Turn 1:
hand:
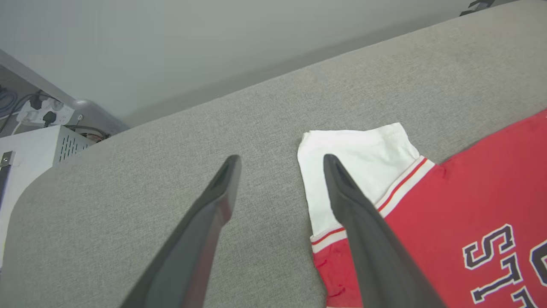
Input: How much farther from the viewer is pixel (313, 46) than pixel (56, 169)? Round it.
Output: 9 in
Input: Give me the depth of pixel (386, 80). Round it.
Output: 12 in
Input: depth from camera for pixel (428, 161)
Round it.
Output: 9 in
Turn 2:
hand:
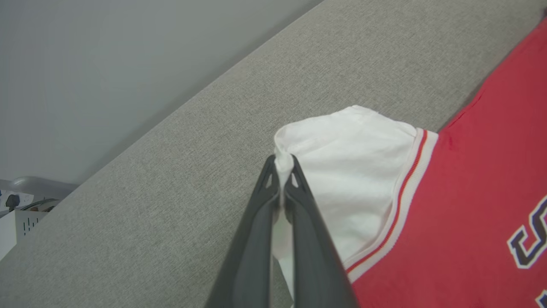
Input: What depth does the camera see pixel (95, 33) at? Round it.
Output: 11 in
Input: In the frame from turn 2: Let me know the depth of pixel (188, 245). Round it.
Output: 7 in
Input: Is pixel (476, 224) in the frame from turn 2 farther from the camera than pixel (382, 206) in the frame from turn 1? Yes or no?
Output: no
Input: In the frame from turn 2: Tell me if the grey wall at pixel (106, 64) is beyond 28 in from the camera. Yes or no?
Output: no
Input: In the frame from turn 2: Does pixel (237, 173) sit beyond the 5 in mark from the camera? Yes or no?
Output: yes
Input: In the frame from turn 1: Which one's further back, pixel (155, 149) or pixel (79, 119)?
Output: pixel (79, 119)
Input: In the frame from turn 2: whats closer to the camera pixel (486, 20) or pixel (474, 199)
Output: pixel (474, 199)
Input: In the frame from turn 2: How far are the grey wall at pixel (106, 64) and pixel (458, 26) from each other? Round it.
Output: 19 in
